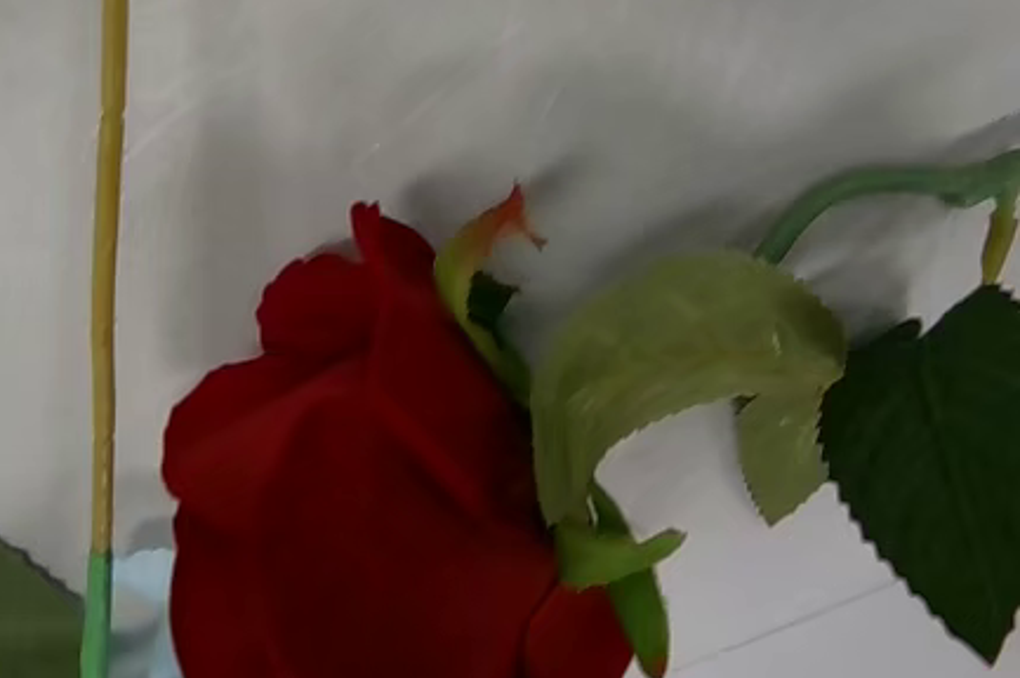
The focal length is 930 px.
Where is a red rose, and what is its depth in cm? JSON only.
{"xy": [361, 540], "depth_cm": 12.2}
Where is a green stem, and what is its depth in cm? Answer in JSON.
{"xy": [959, 189], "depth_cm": 15.2}
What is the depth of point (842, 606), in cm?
21.7
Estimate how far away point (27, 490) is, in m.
0.192
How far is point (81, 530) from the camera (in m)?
0.199
